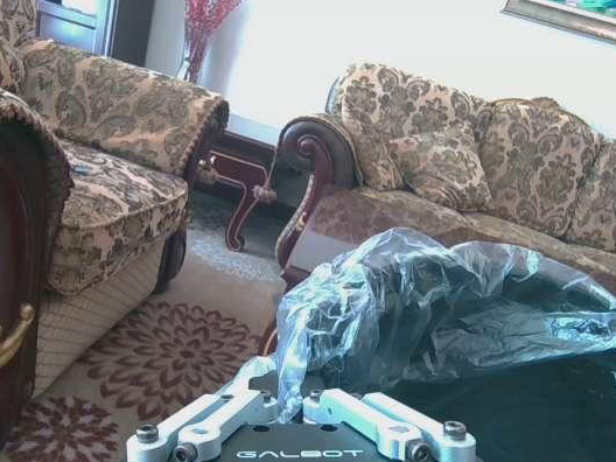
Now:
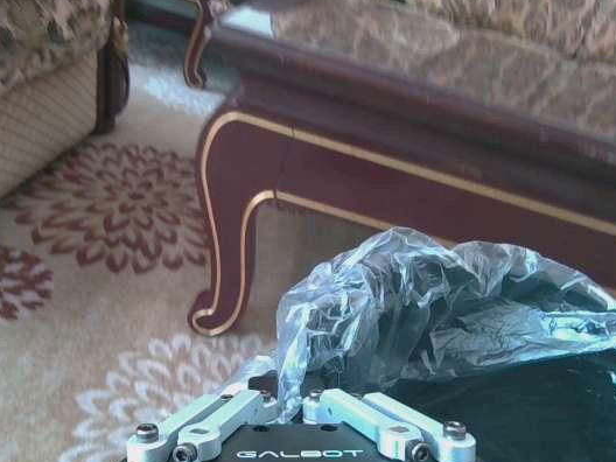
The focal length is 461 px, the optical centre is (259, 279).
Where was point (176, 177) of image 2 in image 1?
[220, 336]
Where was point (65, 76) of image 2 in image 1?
[144, 257]
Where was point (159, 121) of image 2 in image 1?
[204, 281]
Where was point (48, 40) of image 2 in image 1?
[143, 240]
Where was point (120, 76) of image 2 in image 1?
[180, 249]
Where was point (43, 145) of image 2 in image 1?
[118, 309]
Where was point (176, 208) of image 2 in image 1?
[220, 366]
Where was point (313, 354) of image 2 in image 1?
moved
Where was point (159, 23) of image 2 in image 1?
[203, 190]
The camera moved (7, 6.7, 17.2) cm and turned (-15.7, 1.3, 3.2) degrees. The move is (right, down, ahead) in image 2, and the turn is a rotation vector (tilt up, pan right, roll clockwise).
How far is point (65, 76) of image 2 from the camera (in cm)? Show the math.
In image 1: (144, 257)
Lens distortion: small
Without the rotation = (144, 257) rotated by (15.7, -1.3, -3.2) degrees = (122, 132)
Parallax in x = 122 - 65 = 57 px
Pixels from centre = 122 - 259 = -137 px
Depth = (focal length * move right - pixels from centre * move ahead) / parallax = (461 * 7 - (-137) * 17.2) / 57 = (3227 - (-2356.4)) / 57 = 5583.4 / 57 = 98.0 cm
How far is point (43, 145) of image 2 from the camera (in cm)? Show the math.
In image 1: (118, 309)
Lens distortion: small
Without the rotation = (118, 309) rotated by (15.7, -1.3, -3.2) degrees = (102, 189)
Parallax in x = 102 - 43 = 59 px
Pixels from centre = 102 - 259 = -157 px
Depth = (focal length * move right - pixels from centre * move ahead) / parallax = (461 * 7 - (-157) * 17.2) / 59 = (3227 - (-2700.4)) / 59 = 5927.4 / 59 = 100.5 cm
